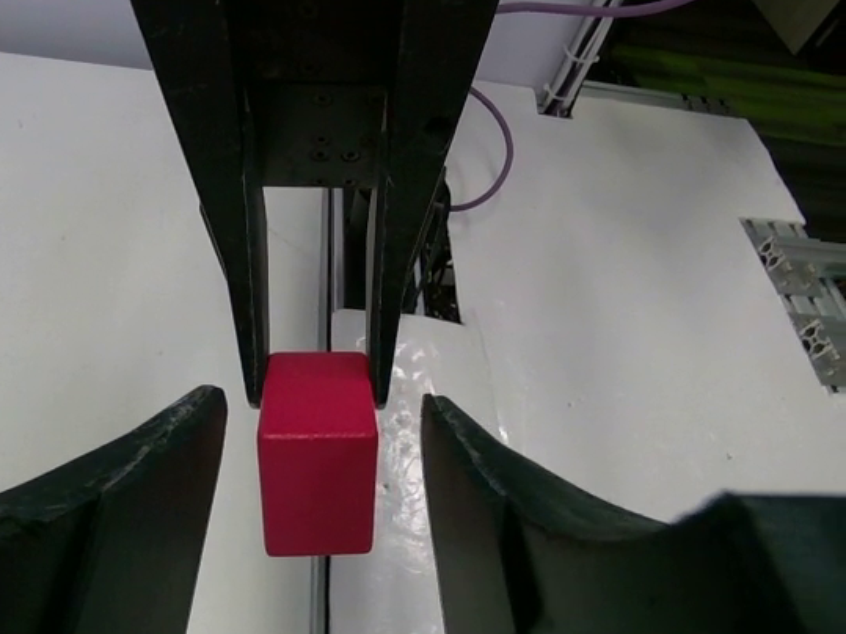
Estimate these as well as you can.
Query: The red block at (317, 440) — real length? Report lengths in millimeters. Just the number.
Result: 56
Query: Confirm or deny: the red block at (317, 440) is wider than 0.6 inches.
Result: yes
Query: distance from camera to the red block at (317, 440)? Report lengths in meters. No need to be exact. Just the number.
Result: 0.15
